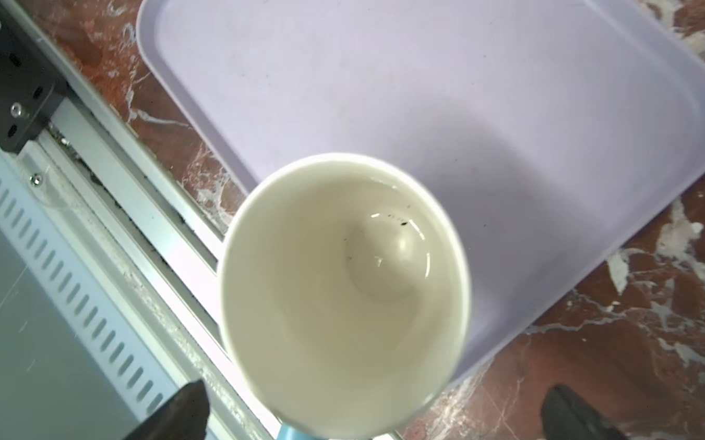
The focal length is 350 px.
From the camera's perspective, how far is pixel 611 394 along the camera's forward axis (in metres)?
0.18

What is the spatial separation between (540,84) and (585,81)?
23 millimetres

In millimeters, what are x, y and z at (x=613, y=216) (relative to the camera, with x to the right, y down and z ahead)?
(137, -2, 179)

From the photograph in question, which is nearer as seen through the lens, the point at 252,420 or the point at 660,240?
the point at 660,240

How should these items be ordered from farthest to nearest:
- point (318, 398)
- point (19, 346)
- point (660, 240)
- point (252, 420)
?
point (19, 346), point (252, 420), point (660, 240), point (318, 398)

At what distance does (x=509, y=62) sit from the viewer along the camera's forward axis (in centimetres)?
19.2

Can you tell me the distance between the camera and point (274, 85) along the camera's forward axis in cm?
23.1

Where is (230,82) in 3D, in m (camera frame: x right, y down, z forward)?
(-0.082, -0.088, 0.239)

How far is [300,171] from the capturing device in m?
0.12

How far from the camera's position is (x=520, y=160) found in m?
0.19

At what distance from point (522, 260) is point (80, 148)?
0.32 m

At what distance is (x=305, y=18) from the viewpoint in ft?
0.74

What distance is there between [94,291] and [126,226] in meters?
0.05

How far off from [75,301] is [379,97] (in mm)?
260

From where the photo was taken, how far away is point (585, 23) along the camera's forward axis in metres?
0.18

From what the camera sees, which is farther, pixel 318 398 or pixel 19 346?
pixel 19 346

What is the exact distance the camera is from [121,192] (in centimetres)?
26.7

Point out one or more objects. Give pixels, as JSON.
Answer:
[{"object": "light blue cup", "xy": [343, 295]}]
